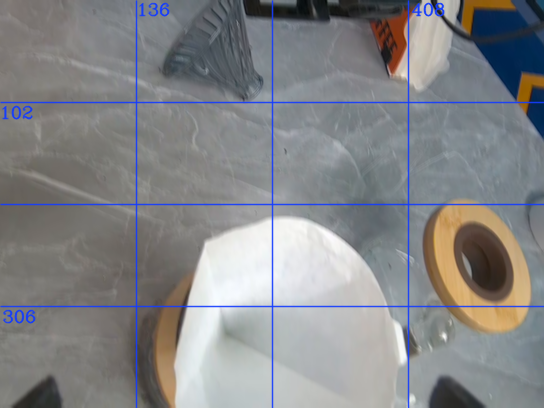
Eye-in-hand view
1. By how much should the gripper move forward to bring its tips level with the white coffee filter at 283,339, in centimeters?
Roughly 9.9 centimetres.
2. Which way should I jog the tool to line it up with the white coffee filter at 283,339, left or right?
Right, as far as I can tell.
